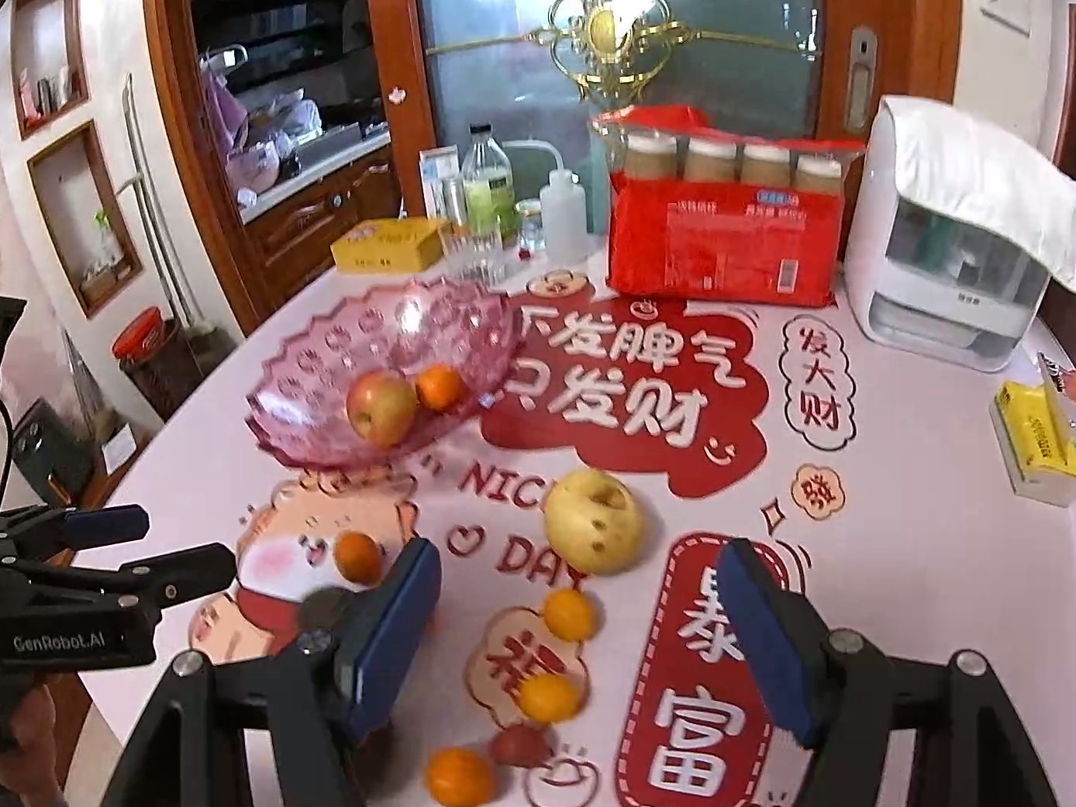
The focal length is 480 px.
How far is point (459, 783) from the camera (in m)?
0.20
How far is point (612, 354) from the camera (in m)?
0.49
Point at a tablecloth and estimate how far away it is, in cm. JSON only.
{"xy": [926, 506], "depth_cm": 33.6}
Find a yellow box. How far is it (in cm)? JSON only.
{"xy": [387, 243], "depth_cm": 64.0}
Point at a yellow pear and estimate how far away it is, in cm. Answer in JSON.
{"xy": [594, 522], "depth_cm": 28.9}
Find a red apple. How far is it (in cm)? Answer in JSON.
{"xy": [381, 405], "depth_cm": 37.8}
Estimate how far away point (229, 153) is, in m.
0.92
